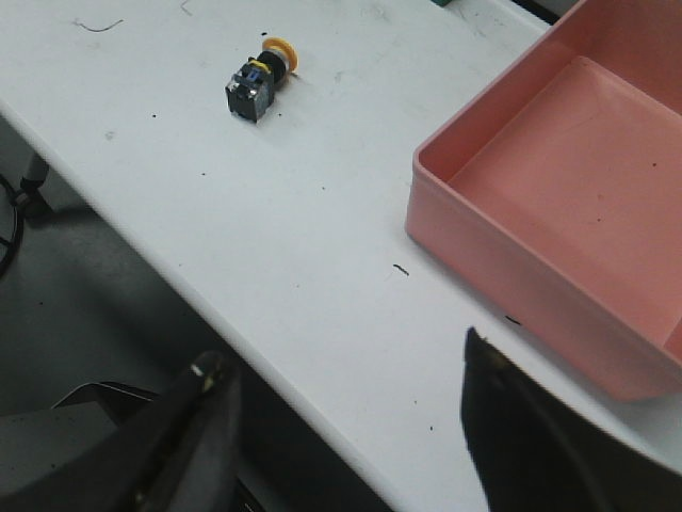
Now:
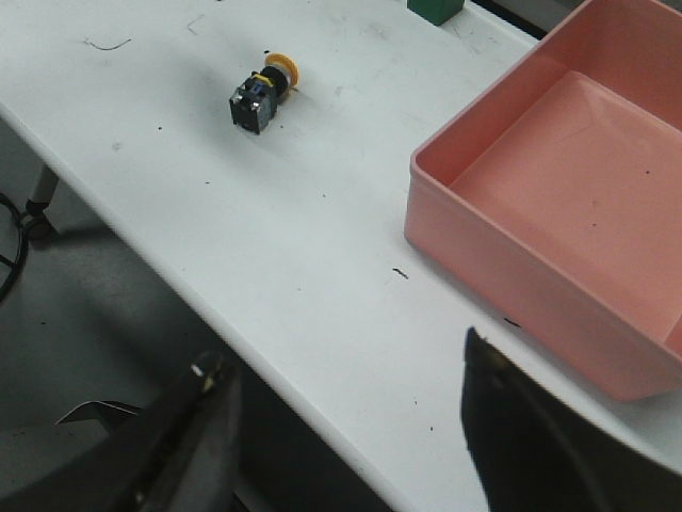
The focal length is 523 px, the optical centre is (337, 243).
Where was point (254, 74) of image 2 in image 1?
[250, 60]
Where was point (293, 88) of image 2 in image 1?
[292, 73]
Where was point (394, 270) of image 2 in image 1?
[395, 266]
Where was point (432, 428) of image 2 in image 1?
[431, 427]
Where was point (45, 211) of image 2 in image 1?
[40, 189]
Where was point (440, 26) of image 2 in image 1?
[444, 6]
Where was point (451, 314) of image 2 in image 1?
[451, 312]
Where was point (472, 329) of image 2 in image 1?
[472, 329]
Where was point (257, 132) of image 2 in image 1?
[254, 121]
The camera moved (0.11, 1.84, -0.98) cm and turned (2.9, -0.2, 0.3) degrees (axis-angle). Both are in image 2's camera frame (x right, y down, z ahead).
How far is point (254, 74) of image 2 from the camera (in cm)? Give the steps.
In image 1: (250, 60)
Lens distortion: small
Corrected for the turn = (250, 60) rotated by (-2.9, 0.2, -0.3) degrees = (252, 90)
Disparity in y = 90 − 74 = 16 px
Pixels from centre = 90 − 243 = -153 px
Depth = (focal length × move down − pixels from centre × move ahead) ÷ disparity = (523 × 1.84 − (-153) × (-0.98)) ÷ 16 = (962.32 − 149.94) ÷ 16 = 812.38 ÷ 16 = 50.8 cm
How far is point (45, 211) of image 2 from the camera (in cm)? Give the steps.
In image 1: (40, 189)
Lens distortion: small
Corrected for the turn = (40, 189) rotated by (-2.9, 0.2, -0.3) degrees = (43, 217)
Disparity in y = 217 − 211 = 6 px, too small to triangulate
Depth ≈ 132.9 cm
